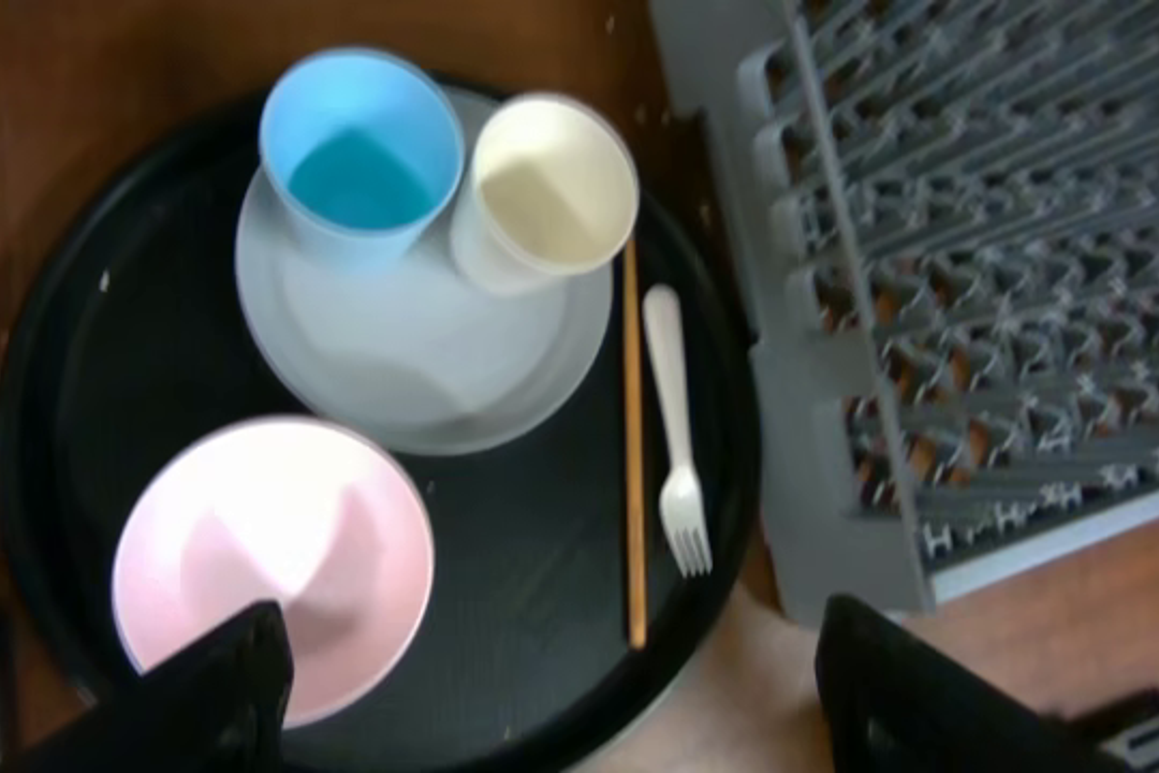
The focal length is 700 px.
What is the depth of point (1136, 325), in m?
0.534
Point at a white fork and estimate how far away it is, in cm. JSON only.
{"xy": [679, 501], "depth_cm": 38.9}
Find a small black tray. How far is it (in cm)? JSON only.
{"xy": [518, 686], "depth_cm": 35.1}
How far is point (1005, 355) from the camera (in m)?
0.491
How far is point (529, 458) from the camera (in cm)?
36.9
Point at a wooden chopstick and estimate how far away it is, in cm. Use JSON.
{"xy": [636, 582], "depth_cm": 37.7}
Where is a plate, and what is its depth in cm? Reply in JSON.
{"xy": [436, 363], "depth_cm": 35.6}
